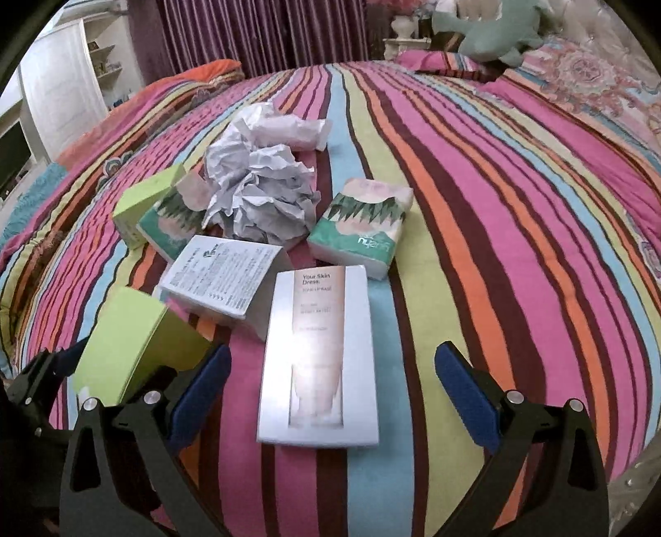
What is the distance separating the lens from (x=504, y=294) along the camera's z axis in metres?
0.136

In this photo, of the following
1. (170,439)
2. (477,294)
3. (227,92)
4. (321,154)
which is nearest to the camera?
(170,439)

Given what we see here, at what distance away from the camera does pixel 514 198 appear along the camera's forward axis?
190mm

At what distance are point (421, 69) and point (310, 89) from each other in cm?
42.6

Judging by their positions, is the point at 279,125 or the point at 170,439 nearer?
the point at 170,439

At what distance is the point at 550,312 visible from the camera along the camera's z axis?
0.121 meters

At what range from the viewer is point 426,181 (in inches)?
8.44

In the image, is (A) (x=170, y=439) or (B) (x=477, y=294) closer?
(A) (x=170, y=439)

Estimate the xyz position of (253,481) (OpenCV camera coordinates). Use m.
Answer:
(-0.040, 0.105, 0.089)

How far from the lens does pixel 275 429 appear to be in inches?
3.19

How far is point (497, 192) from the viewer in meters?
0.197

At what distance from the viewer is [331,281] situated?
122 mm

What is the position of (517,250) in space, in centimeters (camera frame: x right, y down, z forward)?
(13.8, -1.6, 15.5)

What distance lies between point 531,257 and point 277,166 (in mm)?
191

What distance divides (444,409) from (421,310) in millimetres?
58

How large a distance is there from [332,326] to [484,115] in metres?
0.491

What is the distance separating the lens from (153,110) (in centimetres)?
53.3

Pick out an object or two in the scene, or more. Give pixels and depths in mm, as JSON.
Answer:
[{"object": "striped quilt", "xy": [495, 206], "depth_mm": 186}, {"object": "white printed box", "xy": [225, 281], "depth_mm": 130}]
